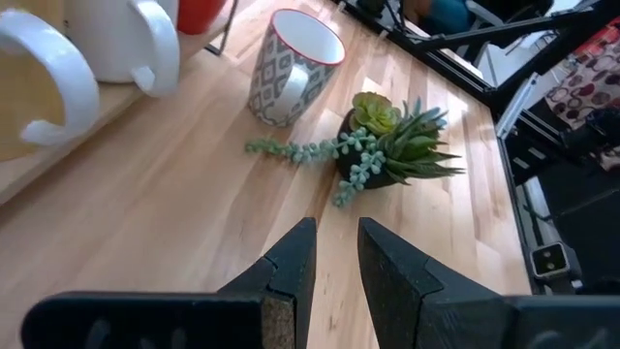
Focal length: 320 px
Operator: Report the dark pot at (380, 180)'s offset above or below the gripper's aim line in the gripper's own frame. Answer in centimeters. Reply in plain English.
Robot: The up/down offset of the dark pot at (380, 180) from the tool axis, in the gripper frame, is 6.3 centimeters down.
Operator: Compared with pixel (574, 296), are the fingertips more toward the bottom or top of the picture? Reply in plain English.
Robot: The fingertips are nearer the top of the picture than pixel (574, 296).
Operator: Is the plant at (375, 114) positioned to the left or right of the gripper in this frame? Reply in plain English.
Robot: Measured against the claw, the plant at (375, 114) lies right.
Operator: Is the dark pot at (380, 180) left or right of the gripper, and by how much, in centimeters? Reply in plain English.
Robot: For the fingers to line up with the dark pot at (380, 180), the hand should shift 6.2 centimeters to the right.
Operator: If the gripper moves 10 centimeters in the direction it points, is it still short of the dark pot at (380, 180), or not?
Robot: yes
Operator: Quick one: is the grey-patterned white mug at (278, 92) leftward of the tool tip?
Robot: yes
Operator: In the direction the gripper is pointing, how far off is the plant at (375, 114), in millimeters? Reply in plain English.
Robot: Looking down the gripper's axis, the fingertips are behind the plant at (375, 114) by 251 millimeters.
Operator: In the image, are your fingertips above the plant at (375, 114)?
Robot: No.
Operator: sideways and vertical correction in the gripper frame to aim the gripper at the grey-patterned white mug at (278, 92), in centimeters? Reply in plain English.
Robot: The sideways and vertical offset from the gripper's axis to the grey-patterned white mug at (278, 92) is 4.5 centimeters to the left and 2.8 centimeters up.
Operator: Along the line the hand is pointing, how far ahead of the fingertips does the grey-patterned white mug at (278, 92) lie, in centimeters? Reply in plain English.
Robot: Along the gripper's pointing direction, the grey-patterned white mug at (278, 92) lies ahead of the fingertips by 22.9 centimeters.
